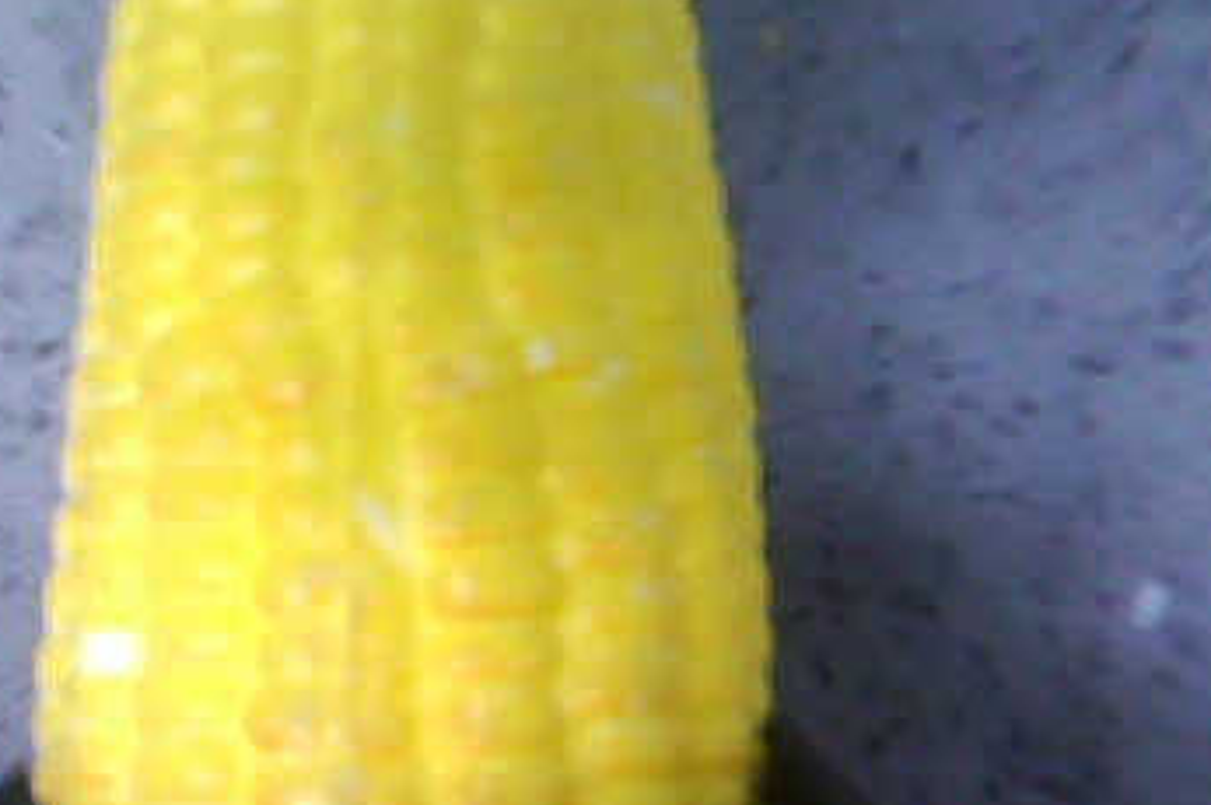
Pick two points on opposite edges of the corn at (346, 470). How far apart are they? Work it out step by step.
Physical size ≈ 4.1 cm
Opposite edges: (68, 480), (754, 457)
Size in pixels = sqrt((754 - 68)^2 + (480 - 457)^2) = 686 px
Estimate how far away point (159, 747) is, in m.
0.092
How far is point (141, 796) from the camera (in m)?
0.092
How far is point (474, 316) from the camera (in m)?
0.095
